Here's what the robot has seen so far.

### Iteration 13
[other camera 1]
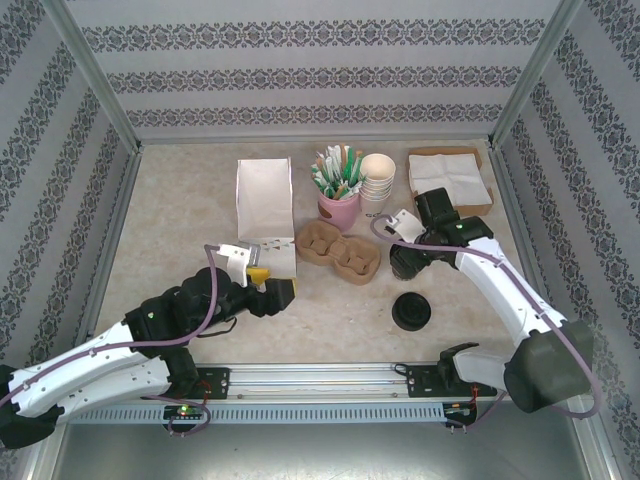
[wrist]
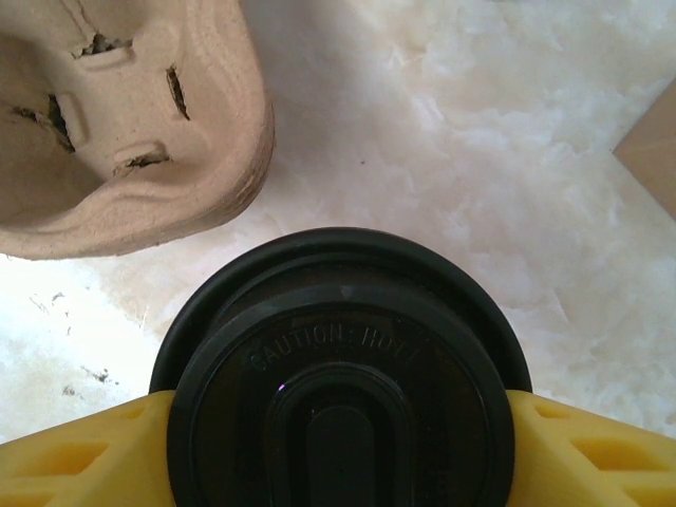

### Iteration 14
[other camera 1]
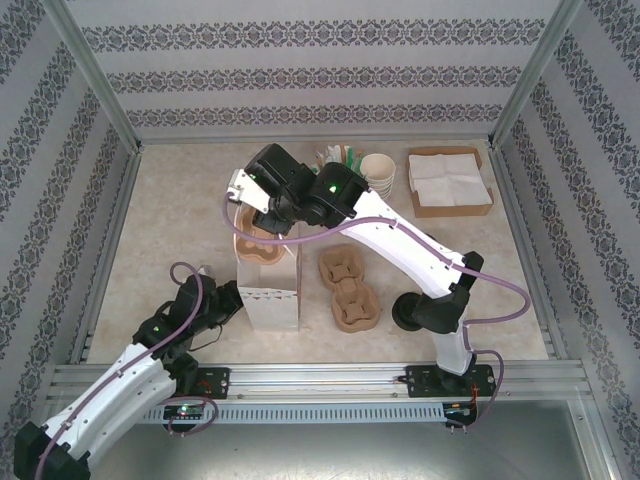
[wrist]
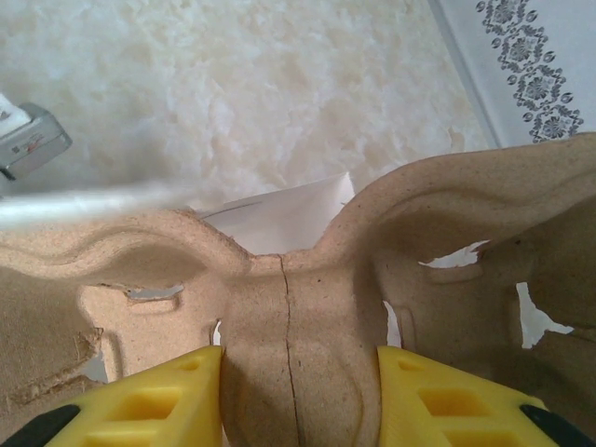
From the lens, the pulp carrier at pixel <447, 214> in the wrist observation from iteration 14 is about 3.3 inches away.
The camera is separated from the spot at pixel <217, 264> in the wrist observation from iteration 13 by 8.2 inches.
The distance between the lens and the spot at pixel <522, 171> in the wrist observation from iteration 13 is 8.9 inches.
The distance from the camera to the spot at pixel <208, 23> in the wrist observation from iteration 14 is 17.1 inches.
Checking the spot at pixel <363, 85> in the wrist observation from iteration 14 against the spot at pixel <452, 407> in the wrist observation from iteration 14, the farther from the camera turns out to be the spot at pixel <363, 85> in the wrist observation from iteration 14.
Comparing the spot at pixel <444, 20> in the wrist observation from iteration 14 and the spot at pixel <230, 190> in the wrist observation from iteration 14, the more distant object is the spot at pixel <444, 20> in the wrist observation from iteration 14.
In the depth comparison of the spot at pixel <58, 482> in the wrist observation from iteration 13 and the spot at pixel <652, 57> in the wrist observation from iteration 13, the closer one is the spot at pixel <58, 482> in the wrist observation from iteration 13.
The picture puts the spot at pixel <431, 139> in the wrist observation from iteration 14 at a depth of 20.4 inches.
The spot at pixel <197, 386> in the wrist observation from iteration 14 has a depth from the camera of 2.8 inches.
